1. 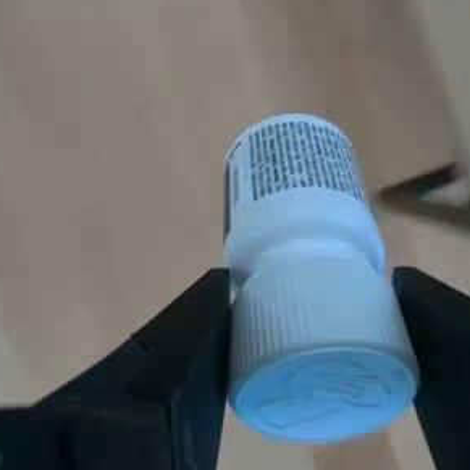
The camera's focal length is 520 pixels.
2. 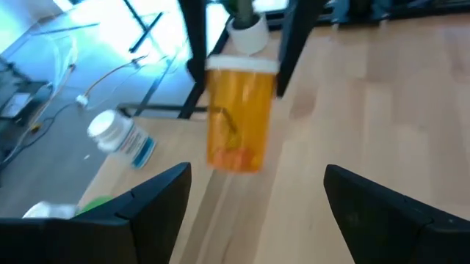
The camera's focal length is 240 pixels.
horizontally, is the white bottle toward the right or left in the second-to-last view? Right.
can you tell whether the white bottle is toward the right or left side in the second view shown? Left.
